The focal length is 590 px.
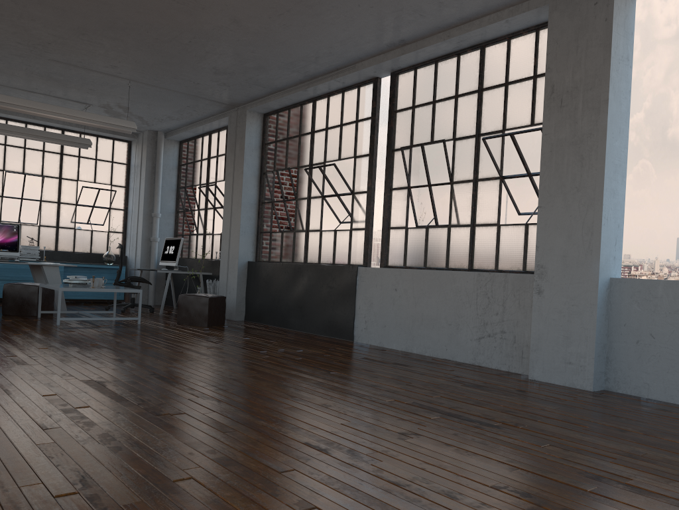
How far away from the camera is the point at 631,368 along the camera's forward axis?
4.48 meters

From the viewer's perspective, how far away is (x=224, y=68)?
24.0 feet

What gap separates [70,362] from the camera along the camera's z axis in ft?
14.8

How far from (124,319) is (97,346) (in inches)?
79.2

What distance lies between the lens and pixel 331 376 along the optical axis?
4565 mm

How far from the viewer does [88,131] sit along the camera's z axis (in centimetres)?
1098

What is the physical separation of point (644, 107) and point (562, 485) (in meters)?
33.9

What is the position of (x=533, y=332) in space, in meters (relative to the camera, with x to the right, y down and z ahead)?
(1.63, 0.51, 4.94)

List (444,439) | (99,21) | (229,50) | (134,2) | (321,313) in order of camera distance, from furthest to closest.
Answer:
1. (321,313)
2. (229,50)
3. (99,21)
4. (134,2)
5. (444,439)

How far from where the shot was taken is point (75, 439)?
2609mm

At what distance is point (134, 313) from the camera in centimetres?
914

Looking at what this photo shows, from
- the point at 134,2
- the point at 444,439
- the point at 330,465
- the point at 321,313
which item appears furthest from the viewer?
the point at 321,313

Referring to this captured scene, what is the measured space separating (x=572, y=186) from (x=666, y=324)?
49.5 inches

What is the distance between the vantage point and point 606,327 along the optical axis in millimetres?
4628

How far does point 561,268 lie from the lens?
477 cm

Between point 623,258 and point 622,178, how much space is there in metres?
29.8

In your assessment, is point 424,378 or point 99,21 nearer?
point 424,378

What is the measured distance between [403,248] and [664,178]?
2878 cm

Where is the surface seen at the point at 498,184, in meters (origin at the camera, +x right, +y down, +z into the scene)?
(1.53, -0.84, 5.67)

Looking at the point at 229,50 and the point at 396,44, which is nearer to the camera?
the point at 396,44

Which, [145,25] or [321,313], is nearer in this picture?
[145,25]

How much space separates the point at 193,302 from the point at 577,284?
492 centimetres

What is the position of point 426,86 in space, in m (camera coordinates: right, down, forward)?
(0.96, -2.03, 6.45)
